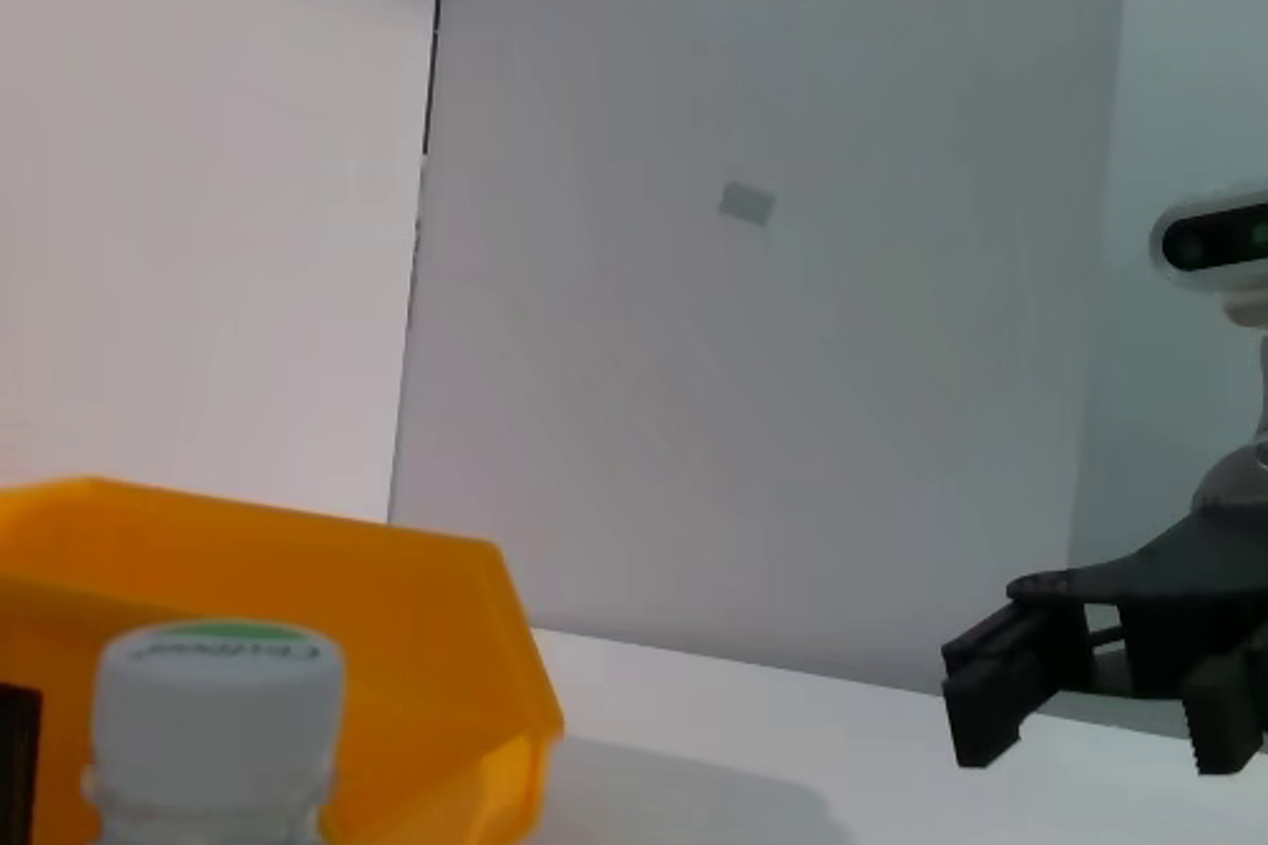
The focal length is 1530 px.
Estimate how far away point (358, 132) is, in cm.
82.0
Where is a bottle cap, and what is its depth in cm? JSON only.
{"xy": [215, 700], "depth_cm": 19.8}
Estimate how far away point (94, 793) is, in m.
0.200
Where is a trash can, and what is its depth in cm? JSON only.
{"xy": [433, 645], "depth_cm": 54.9}
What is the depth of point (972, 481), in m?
0.860
